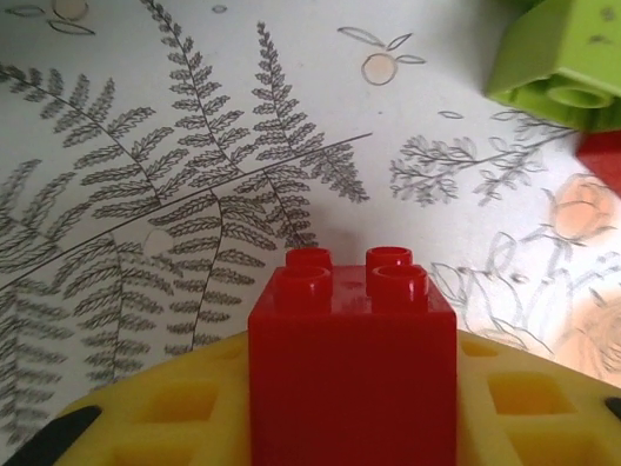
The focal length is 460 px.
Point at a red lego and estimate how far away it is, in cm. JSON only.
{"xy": [353, 343], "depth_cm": 6.9}
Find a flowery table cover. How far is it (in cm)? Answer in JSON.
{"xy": [212, 88], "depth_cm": 10.9}
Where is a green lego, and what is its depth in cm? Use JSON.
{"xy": [599, 59], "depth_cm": 8.7}
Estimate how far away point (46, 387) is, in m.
0.105
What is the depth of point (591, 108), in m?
0.116
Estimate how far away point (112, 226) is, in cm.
10.6
